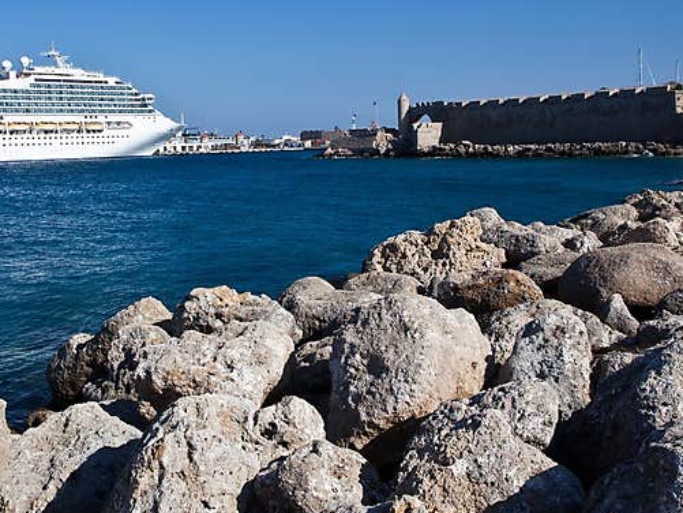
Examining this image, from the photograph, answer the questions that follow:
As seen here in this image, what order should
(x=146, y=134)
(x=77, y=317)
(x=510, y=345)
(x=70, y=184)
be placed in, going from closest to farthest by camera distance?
1. (x=510, y=345)
2. (x=77, y=317)
3. (x=70, y=184)
4. (x=146, y=134)

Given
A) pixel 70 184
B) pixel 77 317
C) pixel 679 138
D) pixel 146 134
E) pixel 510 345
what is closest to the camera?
pixel 510 345

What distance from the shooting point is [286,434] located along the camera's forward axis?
3.84 metres

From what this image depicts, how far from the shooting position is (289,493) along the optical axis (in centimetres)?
314

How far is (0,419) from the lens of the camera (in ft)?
12.1

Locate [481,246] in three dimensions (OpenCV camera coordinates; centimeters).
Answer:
(154, -13, 881)

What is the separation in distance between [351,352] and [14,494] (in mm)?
1759

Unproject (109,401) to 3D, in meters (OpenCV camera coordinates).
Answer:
(-1.48, 0.93, 4.90)

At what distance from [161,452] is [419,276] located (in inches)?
214

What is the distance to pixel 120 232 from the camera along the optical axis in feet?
60.4

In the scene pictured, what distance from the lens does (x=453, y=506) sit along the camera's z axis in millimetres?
3157

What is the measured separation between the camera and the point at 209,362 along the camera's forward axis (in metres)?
4.79

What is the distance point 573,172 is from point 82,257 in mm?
26695

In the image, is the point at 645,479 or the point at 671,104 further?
the point at 671,104

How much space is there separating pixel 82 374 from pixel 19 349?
110 inches

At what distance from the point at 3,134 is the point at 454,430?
199 feet

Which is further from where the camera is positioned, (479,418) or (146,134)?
(146,134)

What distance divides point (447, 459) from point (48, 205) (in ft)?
81.9

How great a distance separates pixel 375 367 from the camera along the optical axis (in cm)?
404

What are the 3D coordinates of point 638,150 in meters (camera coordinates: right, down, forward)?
(17.65, -6.43, 47.73)

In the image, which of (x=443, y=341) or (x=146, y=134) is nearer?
(x=443, y=341)

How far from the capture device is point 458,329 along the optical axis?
4.34 metres

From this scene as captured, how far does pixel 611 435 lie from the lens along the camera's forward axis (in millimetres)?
3677
